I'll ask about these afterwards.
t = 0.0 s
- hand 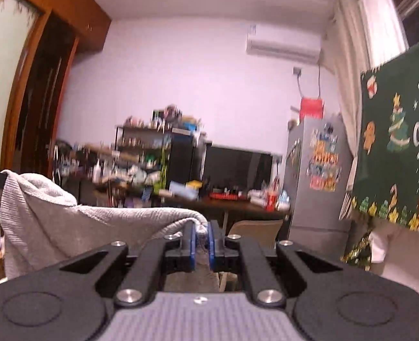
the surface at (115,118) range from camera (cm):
239
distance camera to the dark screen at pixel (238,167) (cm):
222
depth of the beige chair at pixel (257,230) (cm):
124
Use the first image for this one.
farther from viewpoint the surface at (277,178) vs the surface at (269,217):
surface at (277,178)
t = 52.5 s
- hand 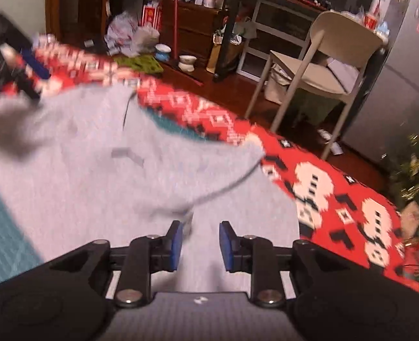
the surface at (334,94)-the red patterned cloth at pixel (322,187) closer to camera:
red patterned cloth at pixel (322,187)
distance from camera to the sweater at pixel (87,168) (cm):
26
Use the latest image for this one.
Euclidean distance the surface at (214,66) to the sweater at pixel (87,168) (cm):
160
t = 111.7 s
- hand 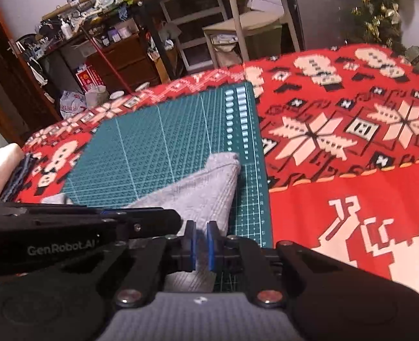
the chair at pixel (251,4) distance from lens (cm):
124
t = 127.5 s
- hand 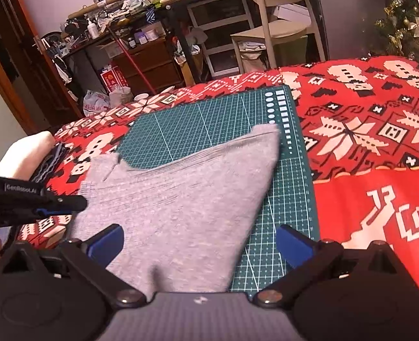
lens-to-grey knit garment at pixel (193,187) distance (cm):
25
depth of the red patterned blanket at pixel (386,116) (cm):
25
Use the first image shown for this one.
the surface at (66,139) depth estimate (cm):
244
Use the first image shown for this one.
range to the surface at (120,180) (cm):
197
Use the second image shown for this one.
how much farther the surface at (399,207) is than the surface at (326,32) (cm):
29
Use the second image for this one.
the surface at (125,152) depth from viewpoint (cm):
28
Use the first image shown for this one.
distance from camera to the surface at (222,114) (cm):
229
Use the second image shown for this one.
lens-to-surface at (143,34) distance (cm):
166
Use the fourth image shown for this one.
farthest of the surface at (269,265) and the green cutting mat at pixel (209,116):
green cutting mat at pixel (209,116)
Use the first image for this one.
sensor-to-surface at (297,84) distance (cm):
226
